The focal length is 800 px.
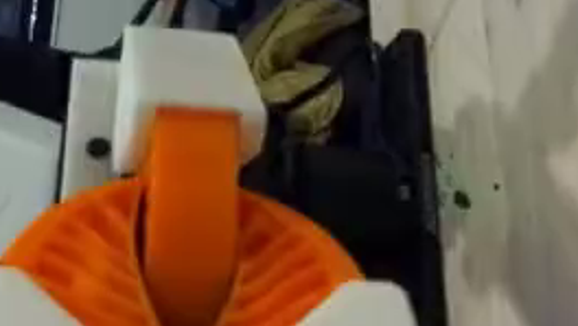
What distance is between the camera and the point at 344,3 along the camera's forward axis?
1691mm

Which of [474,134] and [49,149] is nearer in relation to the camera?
[49,149]

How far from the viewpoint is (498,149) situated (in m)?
0.39

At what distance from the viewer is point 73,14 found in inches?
87.12

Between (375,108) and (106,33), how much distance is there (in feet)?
6.05

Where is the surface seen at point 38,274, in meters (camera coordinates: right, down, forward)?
(-0.051, 0.023, 0.157)

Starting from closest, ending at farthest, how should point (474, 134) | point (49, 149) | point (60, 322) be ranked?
point (60, 322) < point (49, 149) < point (474, 134)

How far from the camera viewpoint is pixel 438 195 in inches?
17.18

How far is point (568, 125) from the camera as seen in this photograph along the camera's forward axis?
1.121 ft

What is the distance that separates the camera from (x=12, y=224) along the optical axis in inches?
11.25

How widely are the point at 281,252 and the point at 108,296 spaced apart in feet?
0.12

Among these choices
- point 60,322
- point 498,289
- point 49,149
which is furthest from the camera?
point 498,289

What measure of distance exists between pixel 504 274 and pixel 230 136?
23.1 cm

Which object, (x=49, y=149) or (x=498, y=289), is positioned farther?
(x=498, y=289)

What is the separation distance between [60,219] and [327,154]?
282mm

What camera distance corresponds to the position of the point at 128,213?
0.562 ft

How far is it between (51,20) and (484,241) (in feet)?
6.61

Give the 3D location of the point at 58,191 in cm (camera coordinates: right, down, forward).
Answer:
(-8.2, 1.0, 27.6)

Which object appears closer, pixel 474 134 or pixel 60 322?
pixel 60 322

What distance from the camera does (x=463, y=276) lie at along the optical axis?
0.41 m

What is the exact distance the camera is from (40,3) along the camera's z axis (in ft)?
7.29

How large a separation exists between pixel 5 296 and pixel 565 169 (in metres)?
0.25

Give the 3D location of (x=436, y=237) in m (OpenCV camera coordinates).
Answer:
(0.074, 0.038, 0.430)
